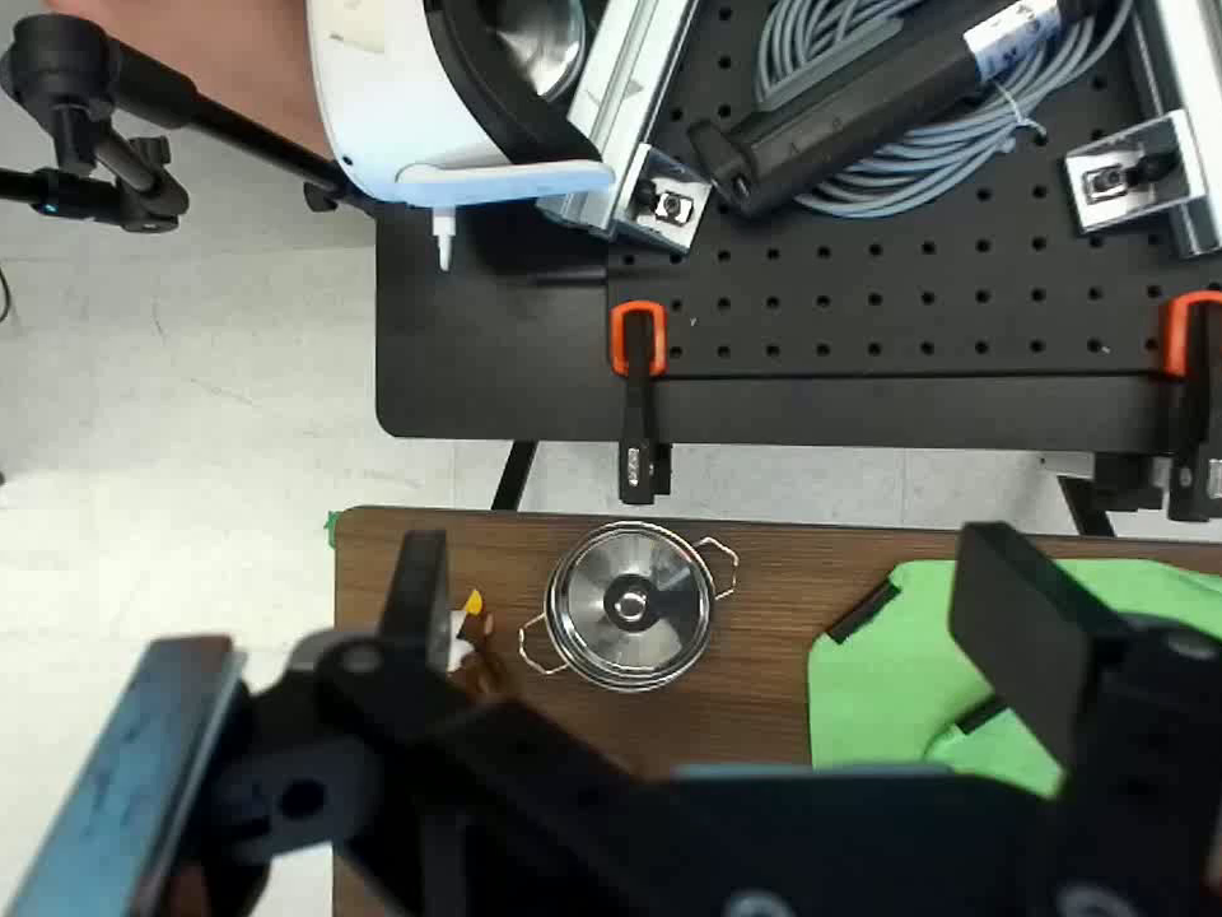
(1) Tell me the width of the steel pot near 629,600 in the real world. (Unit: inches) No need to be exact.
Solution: roughly 4 in
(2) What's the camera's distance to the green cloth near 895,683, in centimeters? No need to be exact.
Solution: The green cloth near 895,683 sits about 56 cm away.
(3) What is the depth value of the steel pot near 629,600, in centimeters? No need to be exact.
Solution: Looks like 55 cm.
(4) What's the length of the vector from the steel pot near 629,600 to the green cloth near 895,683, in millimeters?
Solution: Somewhere around 167 mm.
